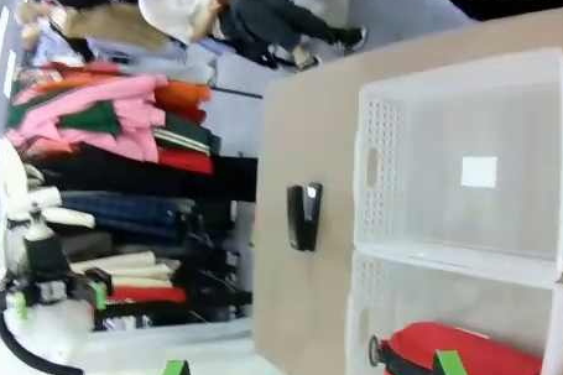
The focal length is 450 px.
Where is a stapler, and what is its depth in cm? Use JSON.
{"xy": [302, 215], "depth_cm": 76.3}
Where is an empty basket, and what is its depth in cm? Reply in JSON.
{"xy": [465, 161], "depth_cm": 51.6}
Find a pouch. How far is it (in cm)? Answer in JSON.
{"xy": [493, 366], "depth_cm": 41.0}
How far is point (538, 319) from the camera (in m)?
0.43
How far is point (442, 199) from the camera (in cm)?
54.8
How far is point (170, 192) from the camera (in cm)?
182.6
